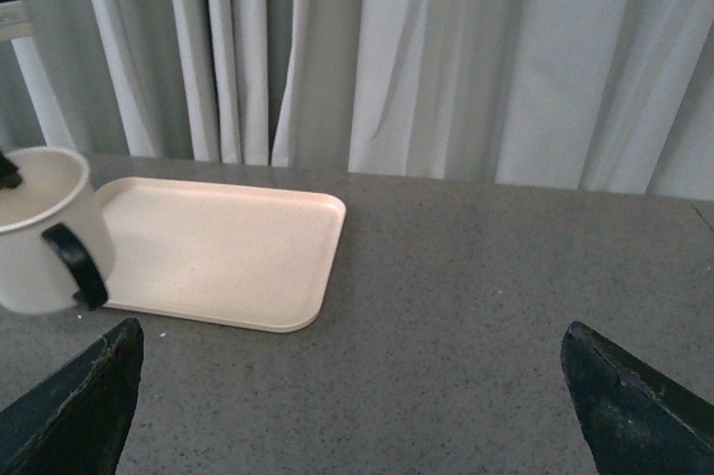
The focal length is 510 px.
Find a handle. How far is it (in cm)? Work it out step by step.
Position in the image: (92, 292)
Edges: (56, 225), (97, 307)
Size in the image = √((97 - 56)² + (307 - 225)²) = 92 px
True size ≈ 6.8 cm
Distance = focal length × true size / size in the image = 510 × 6.8 / 92 = 37.7 cm
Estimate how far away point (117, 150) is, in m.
0.767
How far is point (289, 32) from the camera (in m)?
0.593
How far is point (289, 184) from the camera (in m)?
0.663
